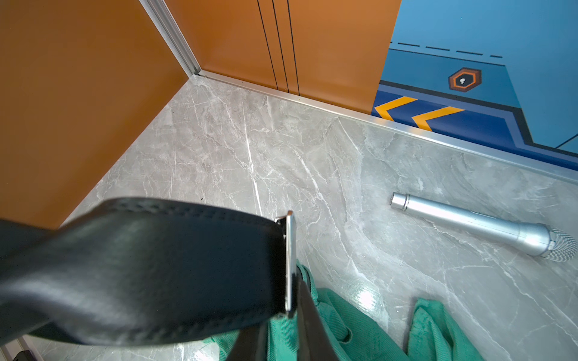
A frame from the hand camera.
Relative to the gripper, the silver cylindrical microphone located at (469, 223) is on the right.
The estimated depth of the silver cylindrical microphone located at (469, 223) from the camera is 33.0 cm.
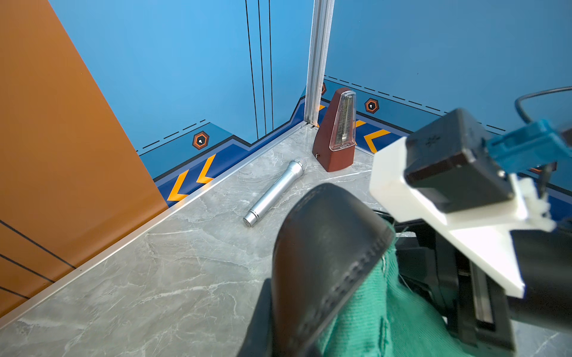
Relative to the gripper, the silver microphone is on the left.
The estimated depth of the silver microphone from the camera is 49.8 cm.
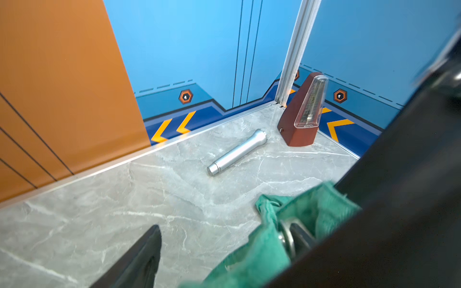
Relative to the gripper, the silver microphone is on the right.
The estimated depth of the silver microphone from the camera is 45.9 cm.
